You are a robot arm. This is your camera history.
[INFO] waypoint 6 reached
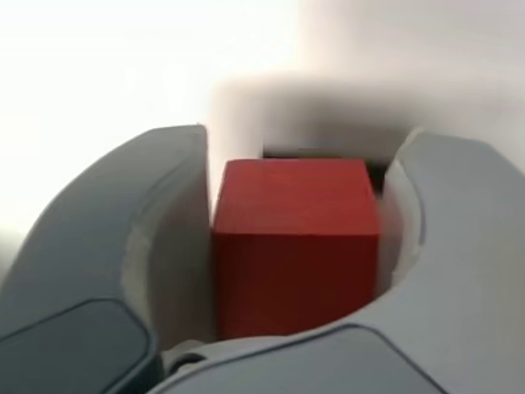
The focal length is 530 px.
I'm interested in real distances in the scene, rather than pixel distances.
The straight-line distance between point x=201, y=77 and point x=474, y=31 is 4in.
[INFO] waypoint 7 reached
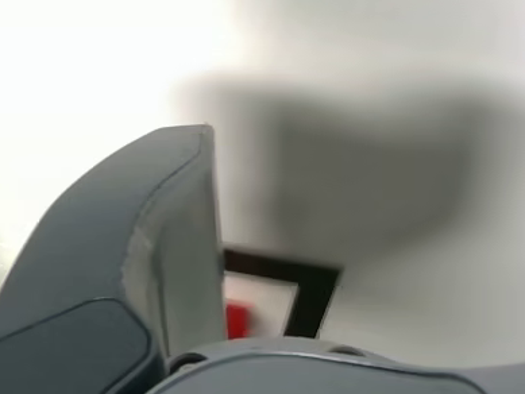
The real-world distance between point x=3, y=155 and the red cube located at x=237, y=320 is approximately 5in.
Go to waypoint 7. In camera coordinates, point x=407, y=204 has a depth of 9in.
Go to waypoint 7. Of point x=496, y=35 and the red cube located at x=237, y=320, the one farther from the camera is the red cube located at x=237, y=320.
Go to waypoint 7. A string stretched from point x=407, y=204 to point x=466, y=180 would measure 1in.
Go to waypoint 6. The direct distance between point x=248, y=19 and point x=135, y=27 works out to 2in.
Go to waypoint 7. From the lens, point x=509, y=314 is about 10in away.
